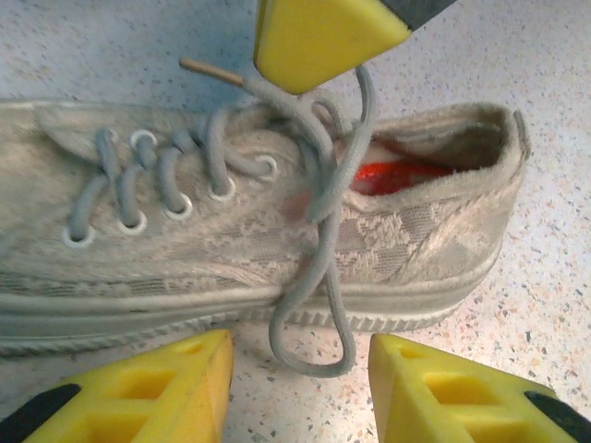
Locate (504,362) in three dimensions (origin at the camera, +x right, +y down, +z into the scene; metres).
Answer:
(0.098, 0.066, 0.167)

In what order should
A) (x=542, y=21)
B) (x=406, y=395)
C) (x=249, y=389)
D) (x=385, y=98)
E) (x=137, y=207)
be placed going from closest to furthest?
(x=406, y=395) → (x=137, y=207) → (x=249, y=389) → (x=385, y=98) → (x=542, y=21)

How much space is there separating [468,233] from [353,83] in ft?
0.528

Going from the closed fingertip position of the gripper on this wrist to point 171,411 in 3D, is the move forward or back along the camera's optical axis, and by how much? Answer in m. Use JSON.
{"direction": "back", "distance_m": 0.035}

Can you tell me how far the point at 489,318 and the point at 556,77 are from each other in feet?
0.837

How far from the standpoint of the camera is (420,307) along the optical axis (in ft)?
0.454

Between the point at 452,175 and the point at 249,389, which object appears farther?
the point at 249,389

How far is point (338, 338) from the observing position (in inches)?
6.13

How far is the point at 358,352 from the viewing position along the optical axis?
155mm

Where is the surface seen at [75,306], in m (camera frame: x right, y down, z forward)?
(-0.064, 0.025, 0.104)

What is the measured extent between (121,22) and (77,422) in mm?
253

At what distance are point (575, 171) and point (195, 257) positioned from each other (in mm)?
270

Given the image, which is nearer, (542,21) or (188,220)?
(188,220)

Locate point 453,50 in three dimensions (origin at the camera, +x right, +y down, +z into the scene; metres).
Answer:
(0.133, -0.143, 0.298)

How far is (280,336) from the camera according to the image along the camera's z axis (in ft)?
0.421

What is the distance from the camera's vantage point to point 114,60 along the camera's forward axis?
0.215 meters

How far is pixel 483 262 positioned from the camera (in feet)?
0.440

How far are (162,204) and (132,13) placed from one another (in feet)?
0.647

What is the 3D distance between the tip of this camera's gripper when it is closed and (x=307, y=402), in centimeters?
6.2

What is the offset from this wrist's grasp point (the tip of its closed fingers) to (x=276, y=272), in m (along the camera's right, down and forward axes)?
(-0.007, -0.018, 0.023)

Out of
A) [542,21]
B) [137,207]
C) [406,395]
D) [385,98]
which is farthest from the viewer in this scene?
[542,21]

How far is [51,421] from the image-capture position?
0.056 meters

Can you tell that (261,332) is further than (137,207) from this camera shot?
Yes

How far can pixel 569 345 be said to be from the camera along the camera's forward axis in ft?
0.583

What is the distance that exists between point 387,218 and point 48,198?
0.370ft

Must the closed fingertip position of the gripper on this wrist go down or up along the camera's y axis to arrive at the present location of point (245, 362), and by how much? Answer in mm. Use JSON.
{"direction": "down", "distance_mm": 23}

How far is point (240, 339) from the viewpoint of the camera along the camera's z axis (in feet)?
0.487
